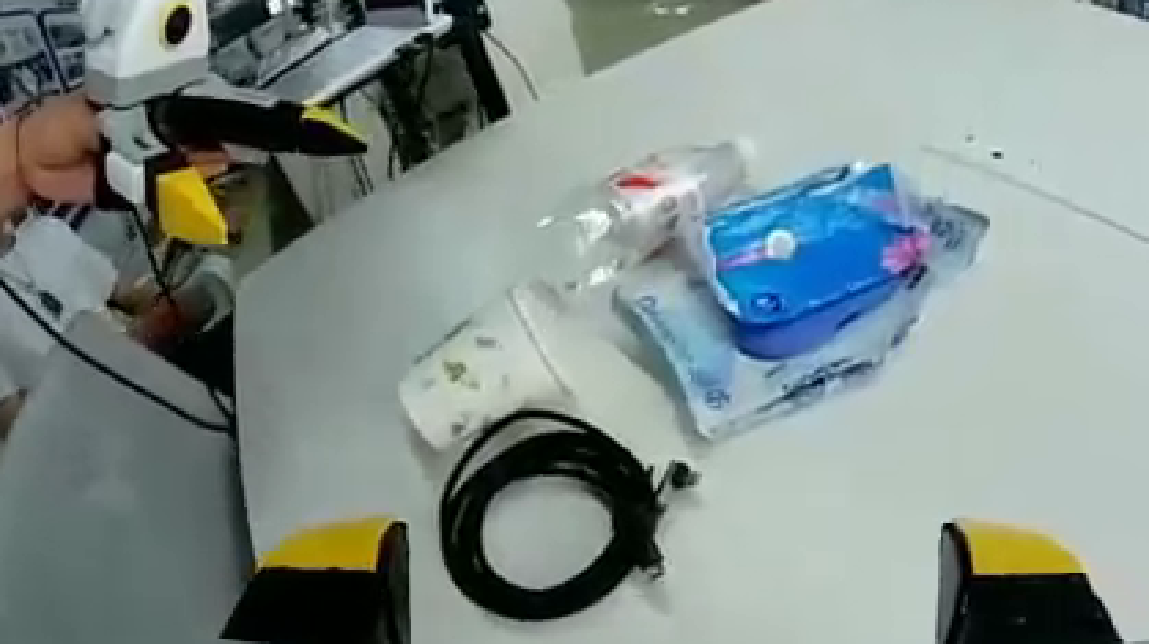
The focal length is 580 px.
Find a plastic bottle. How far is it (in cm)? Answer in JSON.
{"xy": [621, 217], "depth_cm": 36.9}
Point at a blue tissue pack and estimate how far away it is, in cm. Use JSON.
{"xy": [859, 302], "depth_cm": 31.1}
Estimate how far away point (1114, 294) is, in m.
0.275
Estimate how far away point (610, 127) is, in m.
0.588
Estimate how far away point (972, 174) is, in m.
0.398
